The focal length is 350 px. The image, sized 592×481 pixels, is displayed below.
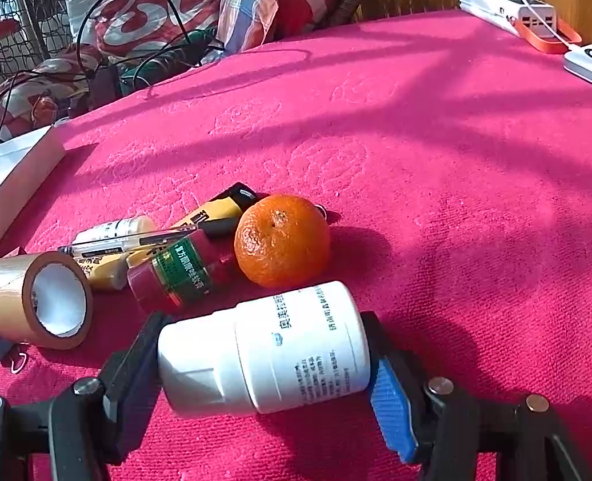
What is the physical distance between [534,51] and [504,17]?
7.5 centimetres

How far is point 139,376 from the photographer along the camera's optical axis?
0.081 metres

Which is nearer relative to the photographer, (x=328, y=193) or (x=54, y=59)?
(x=328, y=193)

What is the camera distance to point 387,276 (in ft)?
0.483

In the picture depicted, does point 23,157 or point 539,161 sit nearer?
point 539,161

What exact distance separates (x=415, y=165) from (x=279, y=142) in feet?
0.319

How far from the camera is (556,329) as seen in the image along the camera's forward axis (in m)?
0.108

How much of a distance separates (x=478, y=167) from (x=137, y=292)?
18.7 cm

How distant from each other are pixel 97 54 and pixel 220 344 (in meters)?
0.859

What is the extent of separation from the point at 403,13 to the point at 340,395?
0.831 m

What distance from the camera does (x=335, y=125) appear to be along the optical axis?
0.237 metres

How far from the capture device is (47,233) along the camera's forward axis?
0.770ft

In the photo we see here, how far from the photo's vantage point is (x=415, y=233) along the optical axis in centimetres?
15.8

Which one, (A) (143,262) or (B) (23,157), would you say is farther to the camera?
(B) (23,157)

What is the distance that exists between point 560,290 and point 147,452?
18.2cm

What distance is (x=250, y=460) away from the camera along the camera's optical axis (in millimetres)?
106

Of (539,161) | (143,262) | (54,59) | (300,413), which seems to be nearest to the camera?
(300,413)

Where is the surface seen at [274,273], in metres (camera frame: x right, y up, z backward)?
(-0.009, -0.013, -0.139)

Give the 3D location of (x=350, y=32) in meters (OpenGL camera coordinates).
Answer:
(0.073, 0.257, -0.382)

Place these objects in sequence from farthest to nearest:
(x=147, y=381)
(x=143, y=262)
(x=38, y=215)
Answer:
(x=38, y=215), (x=143, y=262), (x=147, y=381)

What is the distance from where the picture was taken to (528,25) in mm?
276

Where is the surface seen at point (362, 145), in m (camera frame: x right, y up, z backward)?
(0.043, 0.060, -0.215)

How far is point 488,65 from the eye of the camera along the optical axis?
0.259 metres
